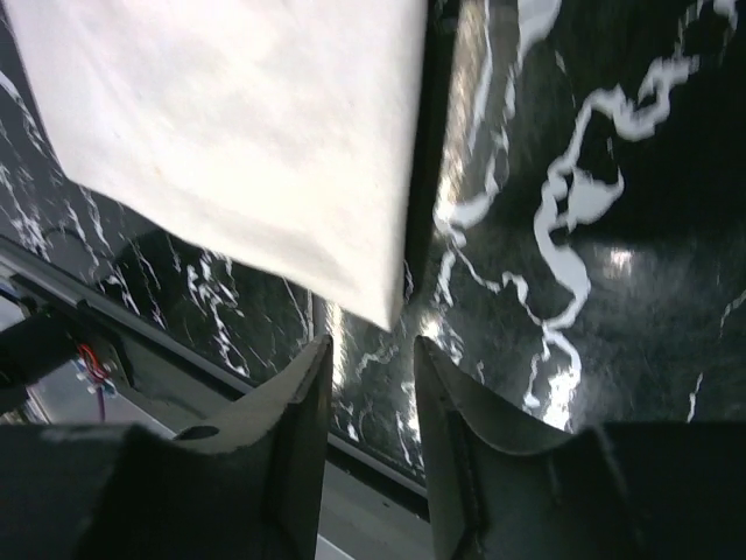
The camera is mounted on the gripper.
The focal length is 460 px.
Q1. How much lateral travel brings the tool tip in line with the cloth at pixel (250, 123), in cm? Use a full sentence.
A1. The TCP must translate sideways to align with the cloth at pixel (250, 123), by 5.1 centimetres left.

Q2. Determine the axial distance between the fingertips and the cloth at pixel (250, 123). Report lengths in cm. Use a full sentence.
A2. Along the gripper's pointing direction, the cloth at pixel (250, 123) lies ahead of the fingertips by 9.3 centimetres.

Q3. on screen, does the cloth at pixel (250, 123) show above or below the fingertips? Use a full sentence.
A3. In the 2D image, the cloth at pixel (250, 123) is above the fingertips.

